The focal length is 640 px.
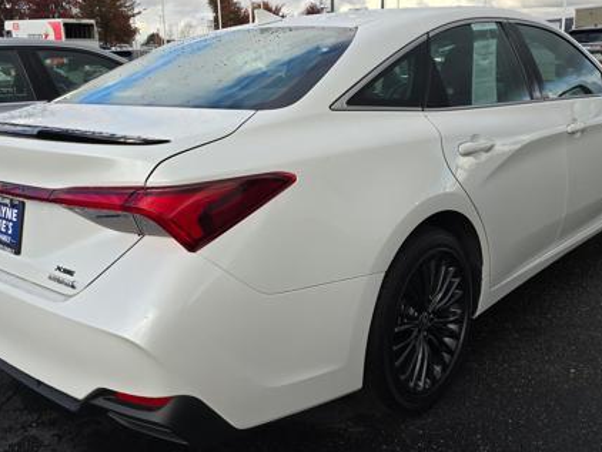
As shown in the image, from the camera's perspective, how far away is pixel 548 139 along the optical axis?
3.07m

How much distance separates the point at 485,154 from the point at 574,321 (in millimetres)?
1301

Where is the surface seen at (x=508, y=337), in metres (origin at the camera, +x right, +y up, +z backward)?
(1.04, -0.56, -3.25)

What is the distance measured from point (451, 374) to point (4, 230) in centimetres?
184

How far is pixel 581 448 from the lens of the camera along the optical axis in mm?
2352

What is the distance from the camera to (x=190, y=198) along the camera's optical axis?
1.64m

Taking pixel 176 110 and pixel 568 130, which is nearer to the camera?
pixel 176 110

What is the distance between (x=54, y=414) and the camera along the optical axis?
2620 mm

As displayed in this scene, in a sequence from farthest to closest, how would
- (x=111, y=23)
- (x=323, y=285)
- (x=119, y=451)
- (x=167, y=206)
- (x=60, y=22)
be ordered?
(x=111, y=23)
(x=60, y=22)
(x=119, y=451)
(x=323, y=285)
(x=167, y=206)

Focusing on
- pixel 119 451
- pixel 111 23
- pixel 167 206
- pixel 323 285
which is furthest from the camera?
pixel 111 23

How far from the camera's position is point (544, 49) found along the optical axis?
11.3ft

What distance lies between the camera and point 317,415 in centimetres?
258

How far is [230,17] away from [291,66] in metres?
55.8

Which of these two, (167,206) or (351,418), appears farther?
(351,418)

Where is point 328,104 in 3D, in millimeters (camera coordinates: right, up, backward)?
(91, 402, -2103)

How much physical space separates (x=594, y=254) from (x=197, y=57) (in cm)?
312

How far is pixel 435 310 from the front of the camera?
251 centimetres

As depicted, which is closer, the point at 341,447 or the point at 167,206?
the point at 167,206

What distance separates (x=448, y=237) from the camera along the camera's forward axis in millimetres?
2446

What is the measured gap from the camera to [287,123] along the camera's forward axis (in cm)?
195

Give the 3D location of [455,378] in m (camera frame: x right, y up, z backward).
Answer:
(0.68, -0.67, -2.85)

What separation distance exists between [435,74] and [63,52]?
129 inches

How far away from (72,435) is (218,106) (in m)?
1.42
